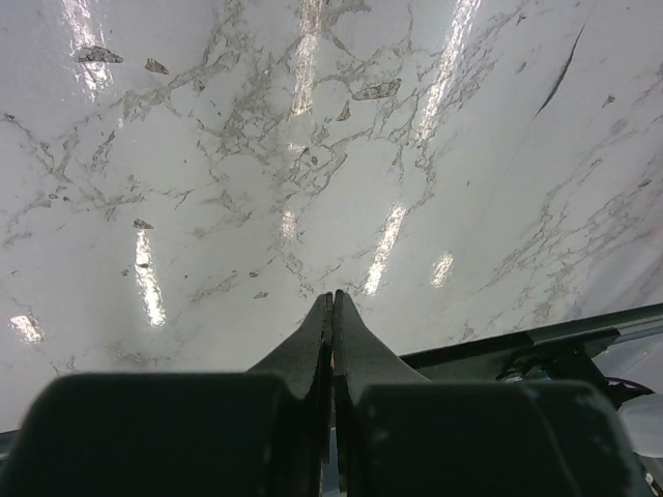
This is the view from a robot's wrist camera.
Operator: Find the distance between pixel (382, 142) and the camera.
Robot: The camera is 9.3 inches from pixel (382, 142).
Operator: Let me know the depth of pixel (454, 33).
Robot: The camera is 7.9 inches from pixel (454, 33).
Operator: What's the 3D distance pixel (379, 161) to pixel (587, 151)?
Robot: Around 6.6 inches, point to point.
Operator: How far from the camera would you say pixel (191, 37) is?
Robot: That's 6.6 inches.
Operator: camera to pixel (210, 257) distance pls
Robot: Depth: 10.2 inches.
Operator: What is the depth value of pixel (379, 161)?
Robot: It's 9.6 inches away.
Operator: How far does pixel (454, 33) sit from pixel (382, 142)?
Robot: Estimated: 2.6 inches.
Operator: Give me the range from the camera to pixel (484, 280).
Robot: About 15.2 inches.
